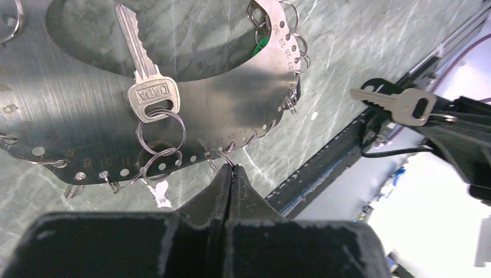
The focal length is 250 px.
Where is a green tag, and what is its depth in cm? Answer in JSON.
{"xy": [263, 41], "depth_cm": 16.5}
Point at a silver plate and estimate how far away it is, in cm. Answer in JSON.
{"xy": [67, 115], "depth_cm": 11.1}
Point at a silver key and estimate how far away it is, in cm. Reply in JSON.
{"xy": [399, 103], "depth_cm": 16.4}
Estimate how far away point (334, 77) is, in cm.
25.9
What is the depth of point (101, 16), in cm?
11.0
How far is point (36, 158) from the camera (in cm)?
11.1
